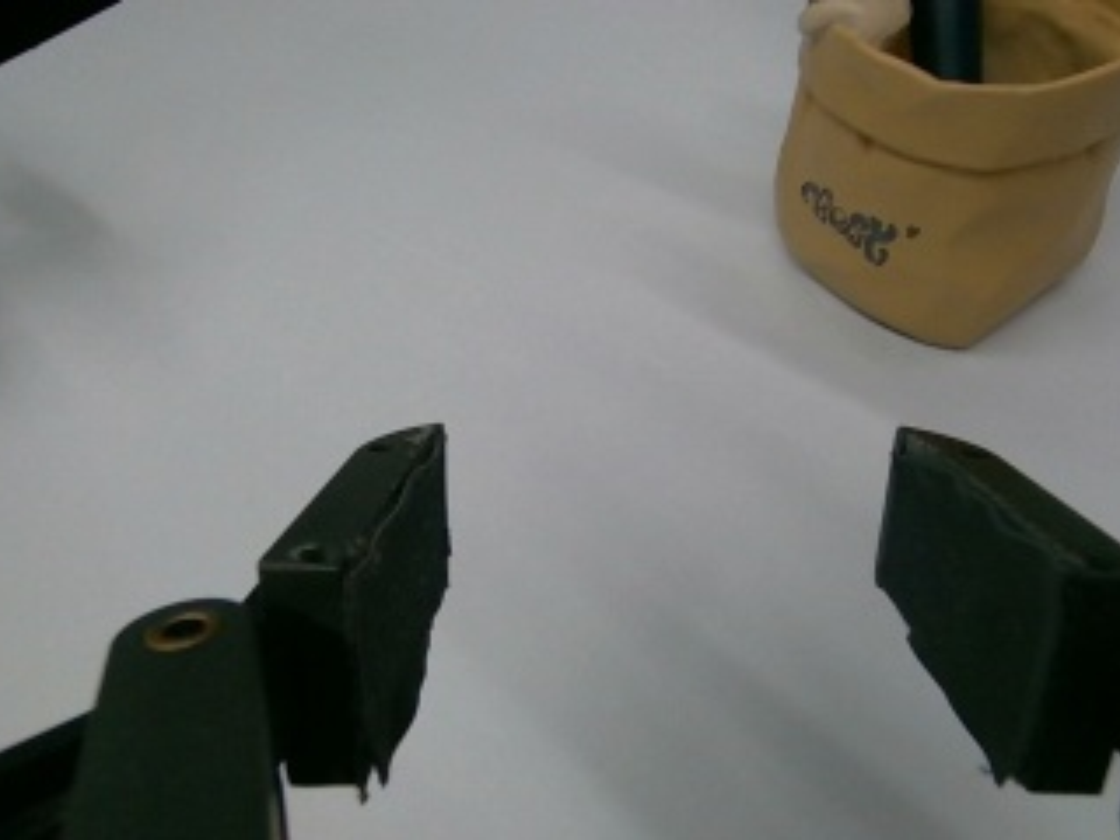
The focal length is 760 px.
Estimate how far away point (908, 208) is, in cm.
17.8
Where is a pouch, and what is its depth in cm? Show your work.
Pixel: (971, 194)
Opposite edges: (775, 175), (1111, 175)
Apparent size = 1111 - 775 = 336 px
Actual size ≈ 8.0 cm
Distance from the camera = focal length × actual size / apparent size = 760 × 8.0 / 336 = 18.1 cm
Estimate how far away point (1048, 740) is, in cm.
7.1
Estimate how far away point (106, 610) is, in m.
0.21
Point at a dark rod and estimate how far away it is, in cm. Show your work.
Pixel: (950, 36)
Opposite edges: (911, 42), (981, 42)
Apparent size = 981 - 911 = 70 px
Actual size ≈ 1.7 cm
Distance from the camera = focal length × actual size / apparent size = 760 × 1.7 / 70 = 18.5 cm
